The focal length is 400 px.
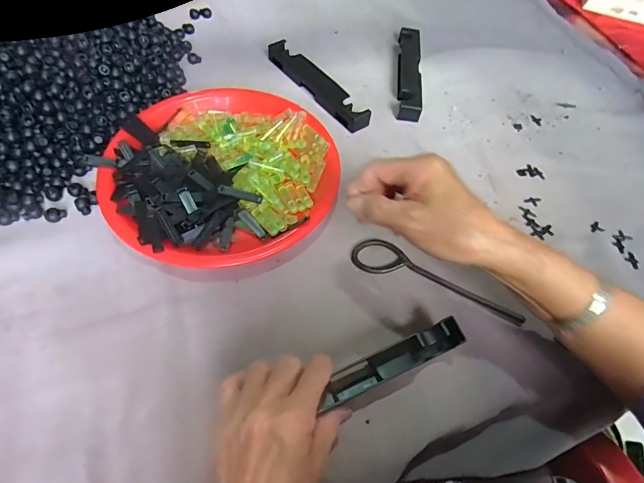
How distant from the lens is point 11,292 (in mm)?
380

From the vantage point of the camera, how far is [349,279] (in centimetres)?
39.9

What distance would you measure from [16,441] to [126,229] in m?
0.194

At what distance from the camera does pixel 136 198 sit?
0.414 m

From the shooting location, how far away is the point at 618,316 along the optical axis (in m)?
0.279

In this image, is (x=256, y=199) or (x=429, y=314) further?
(x=256, y=199)

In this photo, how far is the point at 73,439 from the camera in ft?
1.016

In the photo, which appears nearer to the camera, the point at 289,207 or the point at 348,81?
the point at 289,207

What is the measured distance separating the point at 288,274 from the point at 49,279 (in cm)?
23.5

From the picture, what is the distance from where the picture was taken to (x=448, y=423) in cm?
33.2

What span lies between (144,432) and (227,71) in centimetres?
48.6

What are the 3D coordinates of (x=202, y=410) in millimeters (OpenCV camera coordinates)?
(-99, 140, 330)

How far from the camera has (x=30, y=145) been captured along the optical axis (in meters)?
0.439

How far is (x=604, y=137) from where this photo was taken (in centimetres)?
54.4

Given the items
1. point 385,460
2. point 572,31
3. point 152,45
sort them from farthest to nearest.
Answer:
1. point 572,31
2. point 152,45
3. point 385,460

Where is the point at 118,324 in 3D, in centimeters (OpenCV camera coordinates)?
(-18.9, 7.8, 36.9)

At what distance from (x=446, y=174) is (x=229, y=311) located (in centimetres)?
23.1

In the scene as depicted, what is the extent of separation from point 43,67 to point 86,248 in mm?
229

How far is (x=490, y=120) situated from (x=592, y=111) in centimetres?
15.8

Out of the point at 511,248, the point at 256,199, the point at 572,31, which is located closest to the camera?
the point at 511,248

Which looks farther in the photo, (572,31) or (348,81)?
(572,31)

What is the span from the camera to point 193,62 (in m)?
0.581

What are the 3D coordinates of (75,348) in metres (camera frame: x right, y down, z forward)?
(-0.221, 0.096, 0.355)
